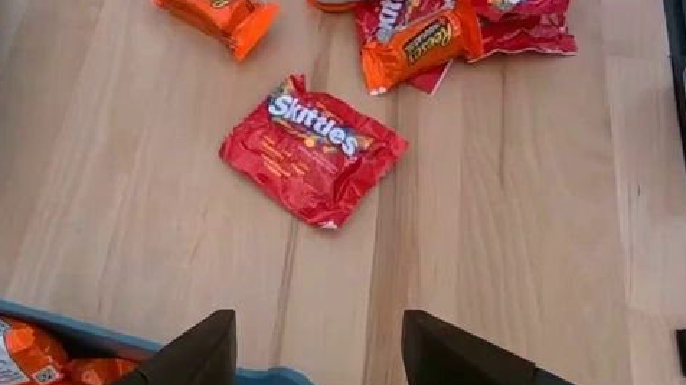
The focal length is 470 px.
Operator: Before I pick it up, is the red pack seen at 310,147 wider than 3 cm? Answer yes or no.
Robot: yes
